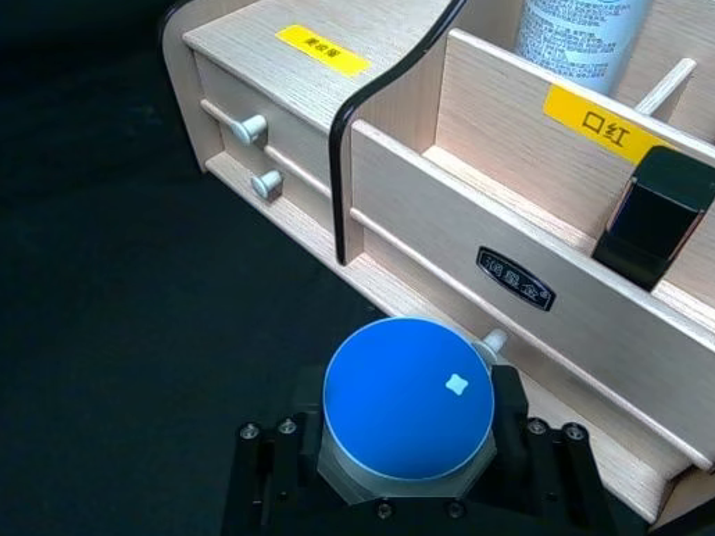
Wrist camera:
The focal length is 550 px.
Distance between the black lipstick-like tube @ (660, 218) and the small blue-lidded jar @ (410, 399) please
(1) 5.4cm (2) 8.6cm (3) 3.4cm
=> (2) 8.6cm
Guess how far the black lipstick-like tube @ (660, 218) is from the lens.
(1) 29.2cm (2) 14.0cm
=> (2) 14.0cm
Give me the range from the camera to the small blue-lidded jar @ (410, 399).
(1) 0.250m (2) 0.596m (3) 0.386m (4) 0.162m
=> (4) 0.162m
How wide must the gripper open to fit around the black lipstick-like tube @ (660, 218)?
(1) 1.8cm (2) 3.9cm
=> (1) 1.8cm
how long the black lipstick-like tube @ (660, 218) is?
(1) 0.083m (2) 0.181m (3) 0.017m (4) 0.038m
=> (4) 0.038m
